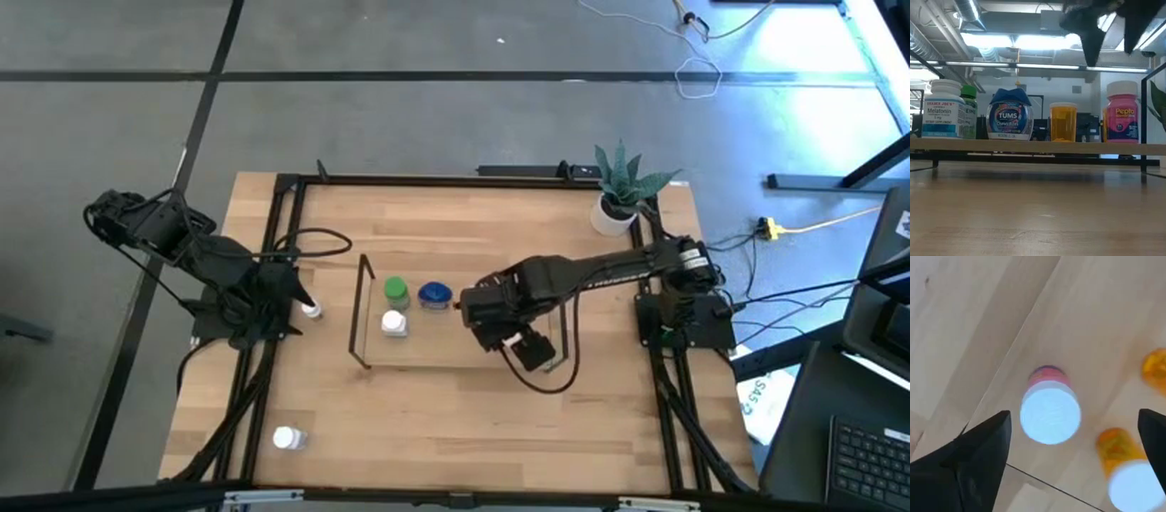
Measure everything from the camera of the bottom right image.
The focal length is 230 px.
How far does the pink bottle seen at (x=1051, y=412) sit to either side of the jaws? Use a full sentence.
The TCP must translate sideways to align with the pink bottle seen at (x=1051, y=412), by 1.0 cm left.

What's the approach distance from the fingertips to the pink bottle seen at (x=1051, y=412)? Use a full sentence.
Counting only the direction the gripper points, the pink bottle seen at (x=1051, y=412) is ahead of the jaw tips by 3.5 cm.

